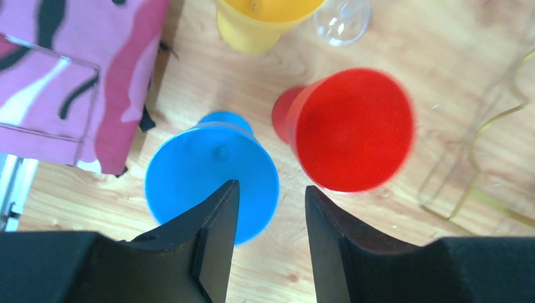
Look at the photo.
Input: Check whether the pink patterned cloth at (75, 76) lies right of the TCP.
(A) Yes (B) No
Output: B
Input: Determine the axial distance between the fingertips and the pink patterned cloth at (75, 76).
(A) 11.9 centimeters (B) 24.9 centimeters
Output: A
